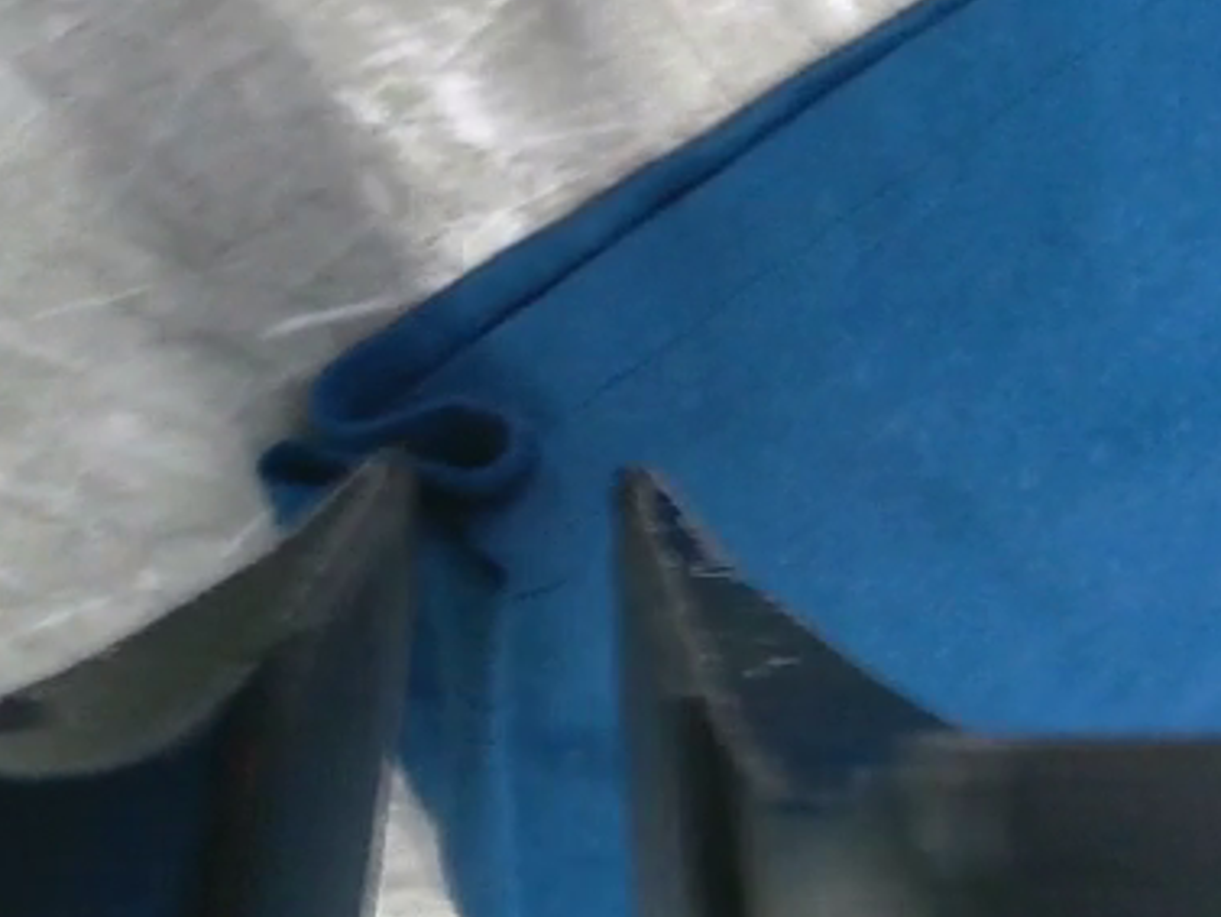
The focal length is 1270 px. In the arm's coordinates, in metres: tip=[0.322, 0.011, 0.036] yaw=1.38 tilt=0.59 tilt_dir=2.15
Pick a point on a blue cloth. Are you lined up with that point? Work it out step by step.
Blue cloth: pixel (1118, 345)
Where the gripper would land: (444, 400)
Offset right in the picture ≈ 0.122 m
Offset up in the picture ≈ -0.017 m (measured in the arm's xy plane; from this camera angle, the point appears above the landing spot)
Picture right, in the arm's axes = (cos(yaw), sin(yaw)) = (cos(1.38), sin(1.38)) = (0.190, 0.982)
Picture up, in the arm's axes = (-sin(yaw), cos(yaw)) = (-0.982, 0.190)
Move = offset right * picture right + offset up * picture up = 0.122 * (0.190, 0.982) + (-0.017) * (-0.982, 0.190) = (0.040, 0.117) m
New position = tip + move = (0.322, 0.011) + (0.040, 0.117) = (0.362, 0.128) m
Distance to move = sqrt(0.040^2 + 0.117^2) = 0.124 m
Lined up (within 0.02 m)? 0.124 >= 0.02, so no
